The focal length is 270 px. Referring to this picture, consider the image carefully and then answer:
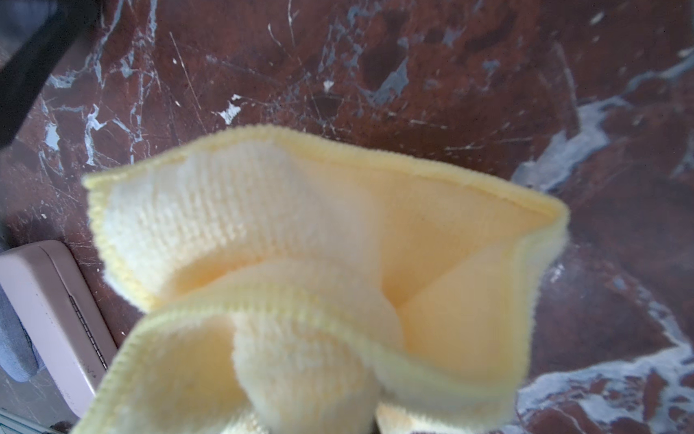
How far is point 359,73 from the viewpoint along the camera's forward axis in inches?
4.20

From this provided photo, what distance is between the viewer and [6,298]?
0.757ft

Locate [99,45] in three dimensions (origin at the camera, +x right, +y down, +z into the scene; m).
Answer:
(-0.137, -0.089, 0.137)

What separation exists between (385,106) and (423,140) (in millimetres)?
19

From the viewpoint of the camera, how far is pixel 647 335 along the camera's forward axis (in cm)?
11.0

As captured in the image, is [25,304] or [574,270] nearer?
[574,270]

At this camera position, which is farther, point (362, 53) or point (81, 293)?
point (81, 293)

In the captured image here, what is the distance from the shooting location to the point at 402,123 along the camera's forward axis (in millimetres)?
108

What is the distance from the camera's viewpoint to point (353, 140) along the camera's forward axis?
11.6 cm

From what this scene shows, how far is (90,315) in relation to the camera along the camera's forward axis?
0.221 m

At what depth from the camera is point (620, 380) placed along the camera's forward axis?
118 millimetres

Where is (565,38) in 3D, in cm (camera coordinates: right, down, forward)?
(6.6, -5.1, 8.8)

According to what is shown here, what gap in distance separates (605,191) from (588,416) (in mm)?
92

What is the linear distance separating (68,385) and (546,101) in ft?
1.277

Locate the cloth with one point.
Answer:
[320,279]

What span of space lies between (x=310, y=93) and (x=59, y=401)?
51.3 centimetres

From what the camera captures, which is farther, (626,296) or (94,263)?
(94,263)

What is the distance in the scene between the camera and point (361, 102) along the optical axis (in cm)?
11.0
